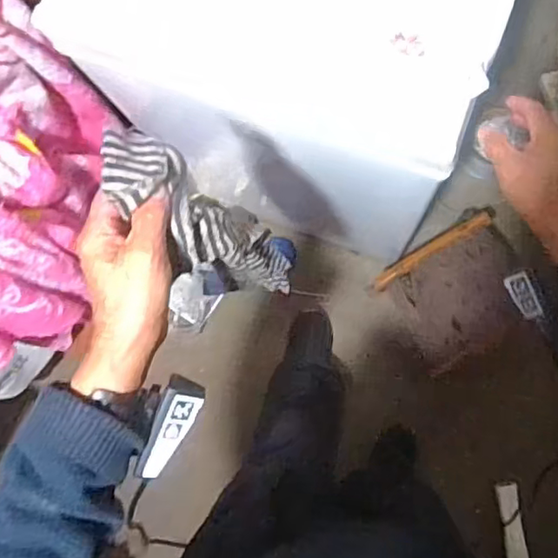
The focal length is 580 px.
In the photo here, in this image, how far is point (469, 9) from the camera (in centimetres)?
96.9

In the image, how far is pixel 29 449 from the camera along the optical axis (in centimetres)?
41.6

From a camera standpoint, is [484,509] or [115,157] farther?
[484,509]

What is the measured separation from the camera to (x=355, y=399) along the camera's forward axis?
4.510ft

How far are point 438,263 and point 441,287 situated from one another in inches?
1.91

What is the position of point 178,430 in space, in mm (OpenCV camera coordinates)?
(-70, 108, 458)

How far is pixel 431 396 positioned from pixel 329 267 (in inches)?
15.36

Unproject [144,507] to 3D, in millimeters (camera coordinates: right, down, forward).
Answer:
(-278, 484, 1386)

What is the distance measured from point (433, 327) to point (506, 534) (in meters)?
0.479

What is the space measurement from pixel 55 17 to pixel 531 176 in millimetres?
631

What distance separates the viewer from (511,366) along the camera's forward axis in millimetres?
1227

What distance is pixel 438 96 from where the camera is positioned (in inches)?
44.75

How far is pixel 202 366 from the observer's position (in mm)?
1431

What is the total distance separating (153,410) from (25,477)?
0.282 feet

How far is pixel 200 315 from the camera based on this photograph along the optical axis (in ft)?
4.716

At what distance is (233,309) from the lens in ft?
4.664

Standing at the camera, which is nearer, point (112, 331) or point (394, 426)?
point (112, 331)

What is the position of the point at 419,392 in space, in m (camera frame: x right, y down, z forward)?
(0.328, 0.254, 1.338)

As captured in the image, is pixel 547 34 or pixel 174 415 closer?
pixel 174 415

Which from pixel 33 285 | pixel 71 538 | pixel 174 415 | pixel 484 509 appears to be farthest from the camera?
pixel 484 509

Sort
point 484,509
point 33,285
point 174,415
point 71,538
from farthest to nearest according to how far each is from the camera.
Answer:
1. point 484,509
2. point 33,285
3. point 174,415
4. point 71,538

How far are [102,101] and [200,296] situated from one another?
57.3cm

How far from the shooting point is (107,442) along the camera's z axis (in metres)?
0.418
